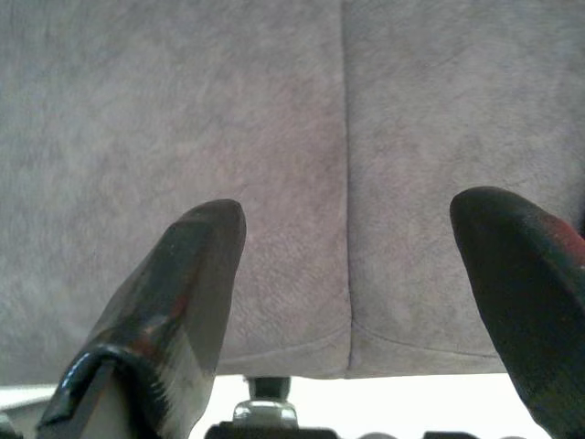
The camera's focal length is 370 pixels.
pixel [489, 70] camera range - 255 mm
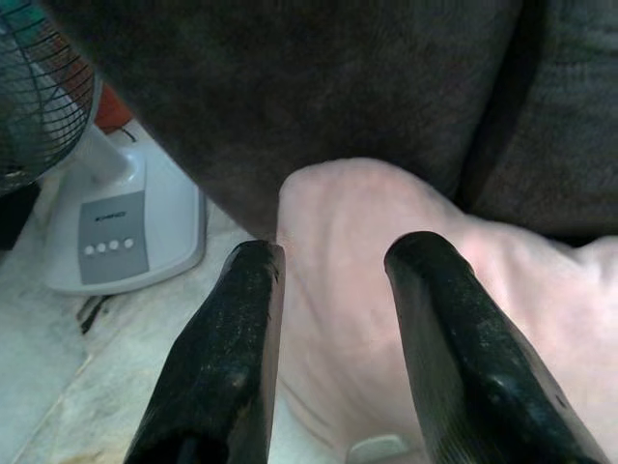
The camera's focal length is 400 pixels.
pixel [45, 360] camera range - 537 mm
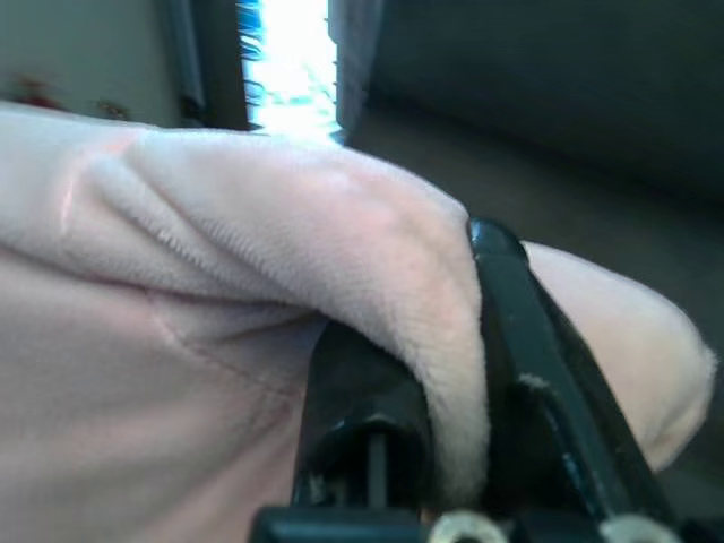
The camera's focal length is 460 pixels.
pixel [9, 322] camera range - 83 mm
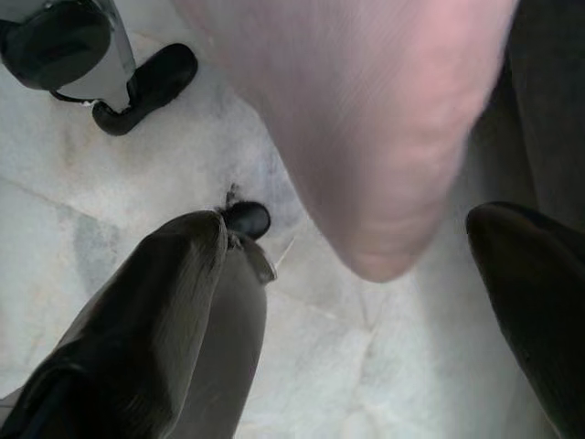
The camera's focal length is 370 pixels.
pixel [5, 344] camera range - 663 mm
